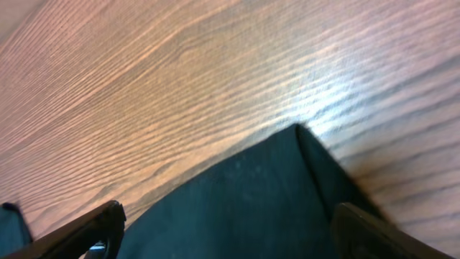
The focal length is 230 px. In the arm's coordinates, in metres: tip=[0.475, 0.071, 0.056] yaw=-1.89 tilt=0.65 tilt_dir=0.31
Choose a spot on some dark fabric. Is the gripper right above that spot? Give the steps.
Dark fabric: at (249, 211)
Going straight down, the gripper lands at: (267, 189)
Offset right in the image ≈ -0.012 m
Offset up in the image ≈ -0.017 m
Image right, in the arm's axes = (cos(yaw), sin(yaw)) = (cos(-1.89), sin(-1.89)) = (-0.314, -0.949)
Image up, in the arm's axes = (-sin(yaw), cos(yaw)) = (0.949, -0.314)
Move = offset right * image right + offset up * image up = -0.012 * (-0.314, -0.949) + (-0.017) * (0.949, -0.314) = (-0.012, 0.017) m
Goal = tip + move = (0.475, 0.071) + (-0.012, 0.017) = (0.463, 0.088) m
Distance to move = sqrt((-0.012)^2 + 0.017^2) = 0.021 m
Lined up (within 0.02 m)? 0.021 >= 0.02, so no
